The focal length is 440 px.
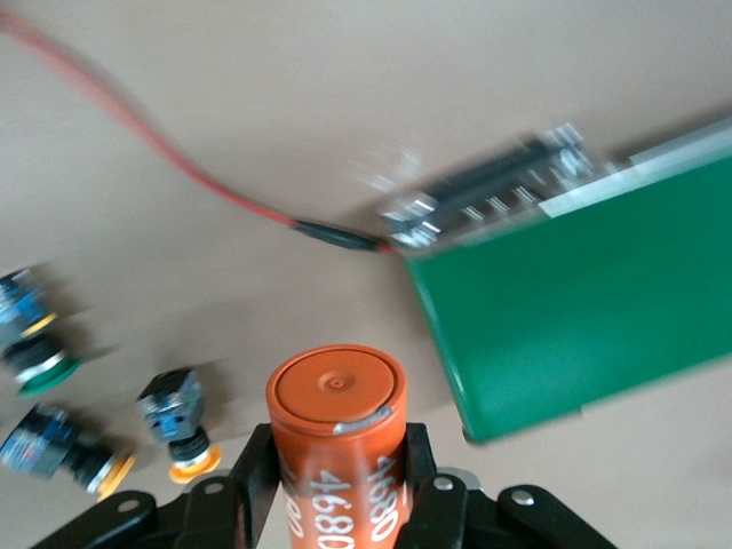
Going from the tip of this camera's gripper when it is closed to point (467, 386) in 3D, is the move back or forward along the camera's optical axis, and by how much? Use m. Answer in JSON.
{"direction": "forward", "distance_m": 0.122}

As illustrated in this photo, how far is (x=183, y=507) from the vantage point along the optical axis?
11.7 cm

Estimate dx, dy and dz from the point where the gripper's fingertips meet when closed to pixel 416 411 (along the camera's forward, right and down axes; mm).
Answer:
(215, 51, 50)

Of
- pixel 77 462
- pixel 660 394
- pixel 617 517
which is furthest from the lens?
pixel 617 517

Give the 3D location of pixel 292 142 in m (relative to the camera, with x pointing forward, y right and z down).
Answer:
(0.275, -0.048, -0.085)

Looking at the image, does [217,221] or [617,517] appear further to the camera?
[617,517]

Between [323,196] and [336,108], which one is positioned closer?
[336,108]

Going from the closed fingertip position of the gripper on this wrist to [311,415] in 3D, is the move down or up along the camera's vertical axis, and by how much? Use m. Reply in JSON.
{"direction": "up", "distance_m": 0.023}

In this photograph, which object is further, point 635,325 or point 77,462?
point 77,462

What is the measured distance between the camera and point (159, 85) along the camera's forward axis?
0.834ft

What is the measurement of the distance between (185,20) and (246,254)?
0.141m

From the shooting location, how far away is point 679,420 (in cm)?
41.3

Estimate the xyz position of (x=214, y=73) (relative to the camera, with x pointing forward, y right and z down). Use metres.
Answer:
(0.255, -0.090, -0.119)

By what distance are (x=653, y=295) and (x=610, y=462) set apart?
0.803ft

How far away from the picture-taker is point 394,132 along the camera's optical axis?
278mm

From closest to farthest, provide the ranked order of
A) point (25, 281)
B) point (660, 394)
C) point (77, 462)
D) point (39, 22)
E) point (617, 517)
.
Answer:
point (39, 22), point (25, 281), point (77, 462), point (660, 394), point (617, 517)

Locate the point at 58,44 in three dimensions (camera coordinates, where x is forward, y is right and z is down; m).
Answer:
(0.241, -0.170, -0.129)

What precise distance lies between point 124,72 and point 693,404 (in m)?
0.521

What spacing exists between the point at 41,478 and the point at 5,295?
19.0 cm

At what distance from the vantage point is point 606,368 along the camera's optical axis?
285mm

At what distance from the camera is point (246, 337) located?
0.332m

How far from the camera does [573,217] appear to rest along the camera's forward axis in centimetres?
24.0

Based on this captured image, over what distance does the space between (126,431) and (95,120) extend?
0.799ft

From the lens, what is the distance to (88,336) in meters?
0.320

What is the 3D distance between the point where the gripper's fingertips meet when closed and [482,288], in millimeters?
130

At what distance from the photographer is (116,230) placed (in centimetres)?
28.8

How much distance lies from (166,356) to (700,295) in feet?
1.195
